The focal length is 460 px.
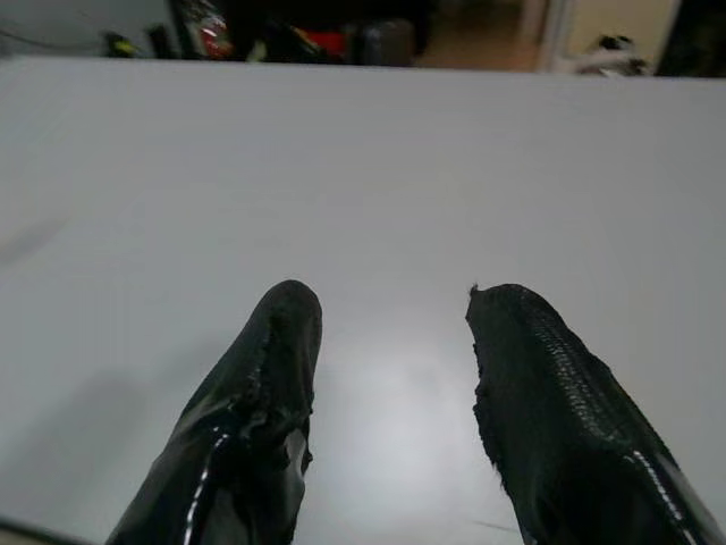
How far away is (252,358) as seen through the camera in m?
0.067

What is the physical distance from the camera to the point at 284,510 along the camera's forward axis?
0.217ft

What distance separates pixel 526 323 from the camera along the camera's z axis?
75mm

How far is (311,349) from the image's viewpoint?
3.67 inches

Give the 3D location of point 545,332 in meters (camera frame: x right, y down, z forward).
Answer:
(0.028, 0.010, 0.071)

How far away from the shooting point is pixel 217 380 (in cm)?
6.4

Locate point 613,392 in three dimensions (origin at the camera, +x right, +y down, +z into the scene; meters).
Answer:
(0.034, 0.017, 0.062)

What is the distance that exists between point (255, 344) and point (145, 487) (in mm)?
23

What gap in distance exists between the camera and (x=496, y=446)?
0.080 metres

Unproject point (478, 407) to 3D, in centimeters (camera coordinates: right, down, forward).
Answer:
(2.3, 2.7, 9.0)

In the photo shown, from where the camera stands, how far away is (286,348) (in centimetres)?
7.5

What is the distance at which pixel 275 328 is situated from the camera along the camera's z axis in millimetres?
75

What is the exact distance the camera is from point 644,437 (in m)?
0.057
